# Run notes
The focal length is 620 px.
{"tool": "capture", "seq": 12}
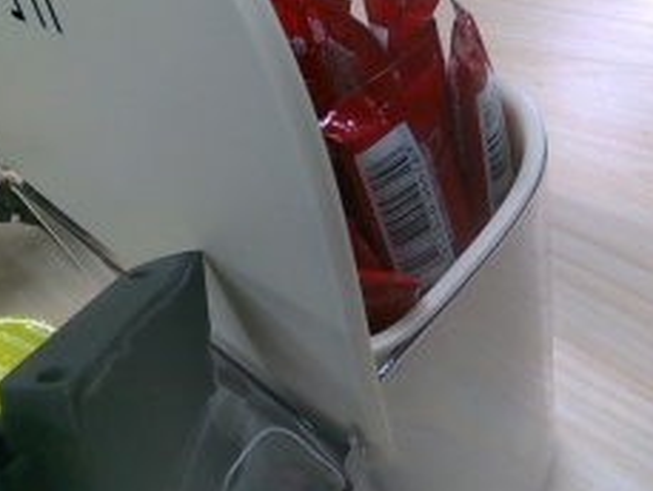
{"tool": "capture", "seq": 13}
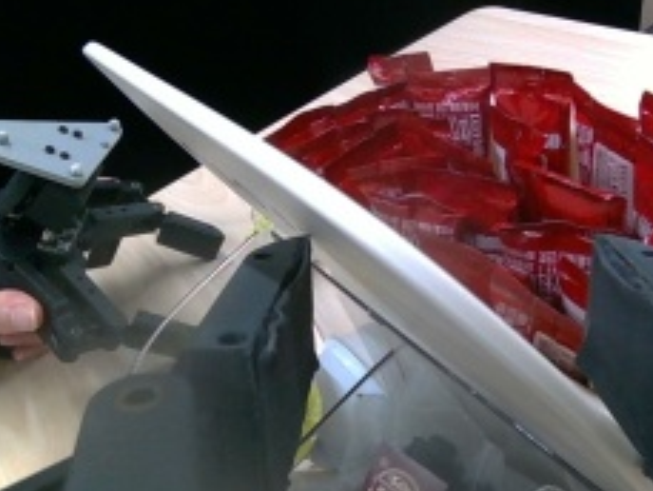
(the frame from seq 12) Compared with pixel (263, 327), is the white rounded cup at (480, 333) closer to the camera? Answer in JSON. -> {"estimate": false}
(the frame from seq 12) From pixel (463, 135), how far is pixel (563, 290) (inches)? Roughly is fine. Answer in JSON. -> {"estimate_in": 6}
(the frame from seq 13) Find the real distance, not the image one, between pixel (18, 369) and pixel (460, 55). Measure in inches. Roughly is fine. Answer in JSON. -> {"estimate_in": 17}
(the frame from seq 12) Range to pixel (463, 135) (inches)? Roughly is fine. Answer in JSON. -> {"estimate_in": 4}
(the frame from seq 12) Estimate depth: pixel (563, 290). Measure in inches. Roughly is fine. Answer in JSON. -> {"estimate_in": 10}
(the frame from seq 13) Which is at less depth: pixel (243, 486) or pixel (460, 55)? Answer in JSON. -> {"estimate": "pixel (243, 486)"}
